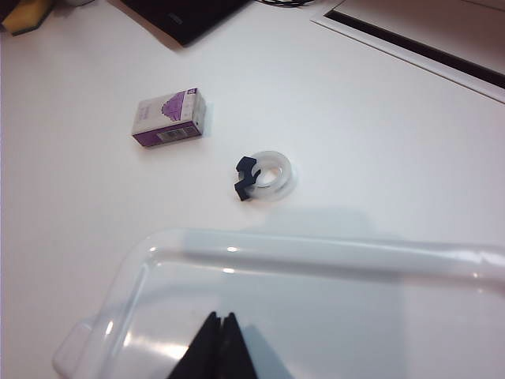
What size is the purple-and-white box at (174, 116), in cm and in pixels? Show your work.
Physical size: about 8.2 cm
Endpoints: (133, 126), (205, 109)
Size in the image = sqrt((205 - 133)^2 + (126 - 109)^2) = 74 px
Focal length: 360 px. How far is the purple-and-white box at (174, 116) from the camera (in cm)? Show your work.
Depth = focal length * physical size / size in the image = 360 * 8.2 / 74 = 39.9 cm
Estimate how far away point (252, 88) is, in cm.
42.3
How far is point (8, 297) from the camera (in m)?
0.352
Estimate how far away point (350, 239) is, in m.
0.275
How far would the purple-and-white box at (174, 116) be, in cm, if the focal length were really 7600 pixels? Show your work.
Depth = focal length * physical size / size in the image = 7600 * 8.2 / 74 = 842.2 cm
